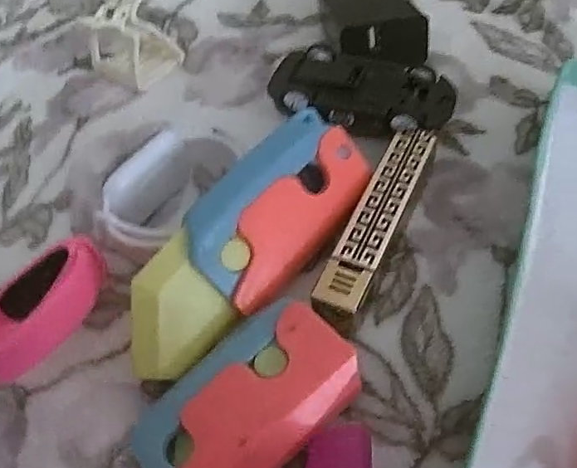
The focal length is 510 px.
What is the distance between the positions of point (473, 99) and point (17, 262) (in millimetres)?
222

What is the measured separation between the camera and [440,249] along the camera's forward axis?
184 mm

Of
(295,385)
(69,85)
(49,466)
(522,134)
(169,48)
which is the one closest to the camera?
(295,385)

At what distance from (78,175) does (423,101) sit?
0.160 meters

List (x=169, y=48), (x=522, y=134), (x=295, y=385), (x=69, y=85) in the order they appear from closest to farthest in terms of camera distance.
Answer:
1. (x=295, y=385)
2. (x=522, y=134)
3. (x=169, y=48)
4. (x=69, y=85)

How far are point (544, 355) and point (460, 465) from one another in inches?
1.89

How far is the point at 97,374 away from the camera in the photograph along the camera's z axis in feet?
0.580

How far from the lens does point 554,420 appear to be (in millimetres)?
140

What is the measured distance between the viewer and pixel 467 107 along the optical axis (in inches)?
8.78

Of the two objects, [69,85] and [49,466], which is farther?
[69,85]

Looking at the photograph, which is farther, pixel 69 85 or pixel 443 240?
pixel 69 85

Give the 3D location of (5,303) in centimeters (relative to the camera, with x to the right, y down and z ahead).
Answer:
(-10.8, 1.9, 17.3)

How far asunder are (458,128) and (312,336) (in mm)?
124

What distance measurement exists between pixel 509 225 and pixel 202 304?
11.8 centimetres

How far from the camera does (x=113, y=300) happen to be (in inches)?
7.61

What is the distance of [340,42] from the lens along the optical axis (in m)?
0.226

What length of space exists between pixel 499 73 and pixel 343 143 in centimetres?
11.2

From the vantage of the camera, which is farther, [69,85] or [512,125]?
[69,85]

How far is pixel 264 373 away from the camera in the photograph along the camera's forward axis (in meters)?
0.145

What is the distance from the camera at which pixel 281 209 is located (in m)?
0.171

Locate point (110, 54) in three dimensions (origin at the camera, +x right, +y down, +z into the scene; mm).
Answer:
(-110, -119, 295)

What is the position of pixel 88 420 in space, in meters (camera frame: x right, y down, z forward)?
(-0.075, 0.063, 0.167)

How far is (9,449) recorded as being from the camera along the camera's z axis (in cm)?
16.6
